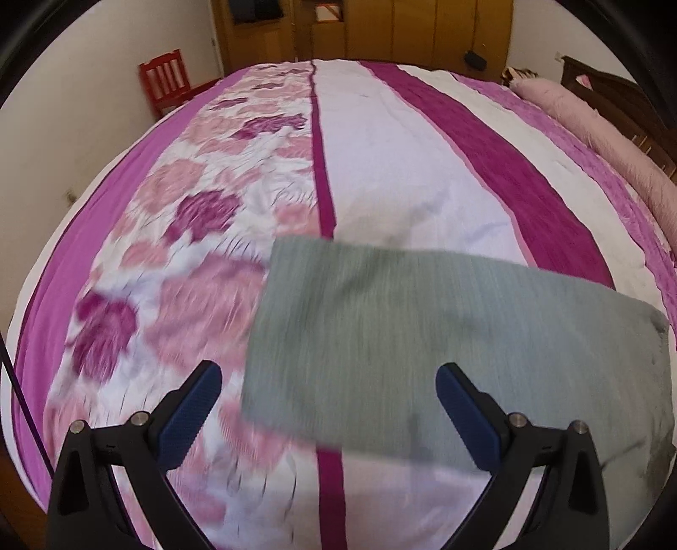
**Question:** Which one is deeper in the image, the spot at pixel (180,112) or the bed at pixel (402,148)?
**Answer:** the spot at pixel (180,112)

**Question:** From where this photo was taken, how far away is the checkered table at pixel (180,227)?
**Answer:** I can't see the checkered table here.

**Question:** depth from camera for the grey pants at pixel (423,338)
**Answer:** 167 mm

